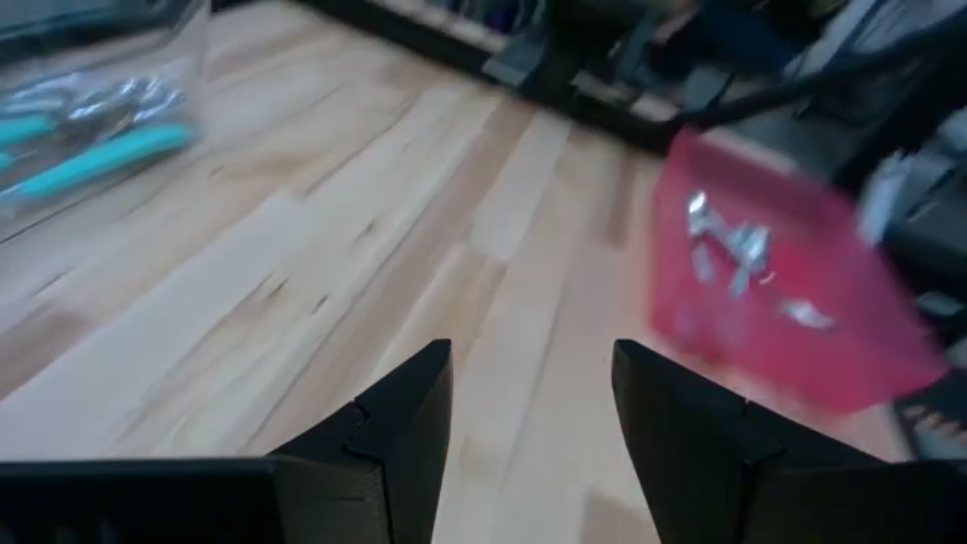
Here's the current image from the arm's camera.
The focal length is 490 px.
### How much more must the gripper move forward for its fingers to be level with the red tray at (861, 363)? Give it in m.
0.183

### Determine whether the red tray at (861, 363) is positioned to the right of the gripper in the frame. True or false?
true

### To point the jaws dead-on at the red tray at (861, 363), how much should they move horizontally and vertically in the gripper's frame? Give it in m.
right by 0.234 / down by 0.106

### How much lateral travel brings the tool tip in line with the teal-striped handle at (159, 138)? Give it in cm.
left by 23.7

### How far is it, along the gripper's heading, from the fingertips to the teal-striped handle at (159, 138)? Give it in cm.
24.8

